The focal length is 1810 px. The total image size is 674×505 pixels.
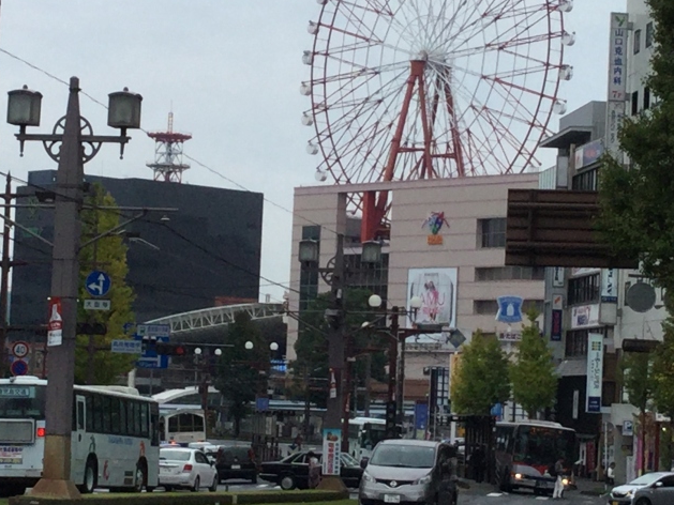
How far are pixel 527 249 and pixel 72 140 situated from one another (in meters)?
11.0

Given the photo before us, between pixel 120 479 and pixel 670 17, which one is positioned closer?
pixel 670 17

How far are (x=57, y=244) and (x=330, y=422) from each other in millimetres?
20010

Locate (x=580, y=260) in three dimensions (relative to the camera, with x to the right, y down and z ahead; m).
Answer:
(5.57, 0.18, 41.43)

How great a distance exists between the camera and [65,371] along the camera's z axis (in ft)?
116

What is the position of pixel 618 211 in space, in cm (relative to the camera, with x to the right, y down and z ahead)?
(545, -80, 3503)

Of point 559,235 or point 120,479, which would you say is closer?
point 559,235

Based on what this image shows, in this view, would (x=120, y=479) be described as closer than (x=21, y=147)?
No

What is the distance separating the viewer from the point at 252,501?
45.5 metres

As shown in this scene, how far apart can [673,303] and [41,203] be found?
1930cm

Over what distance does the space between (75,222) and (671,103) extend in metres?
11.7

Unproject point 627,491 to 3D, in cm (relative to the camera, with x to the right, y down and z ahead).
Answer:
(947, 781, 5890)

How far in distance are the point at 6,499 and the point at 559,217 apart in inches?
584

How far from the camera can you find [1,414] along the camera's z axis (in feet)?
149

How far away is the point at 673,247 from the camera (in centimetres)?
3431

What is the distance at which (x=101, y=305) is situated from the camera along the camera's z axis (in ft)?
148

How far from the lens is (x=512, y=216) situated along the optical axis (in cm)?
4028

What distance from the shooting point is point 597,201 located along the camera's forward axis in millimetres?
39630

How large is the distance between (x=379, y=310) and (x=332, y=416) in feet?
29.1

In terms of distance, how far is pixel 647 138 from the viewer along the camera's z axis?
34.5 m

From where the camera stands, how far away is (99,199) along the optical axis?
245ft
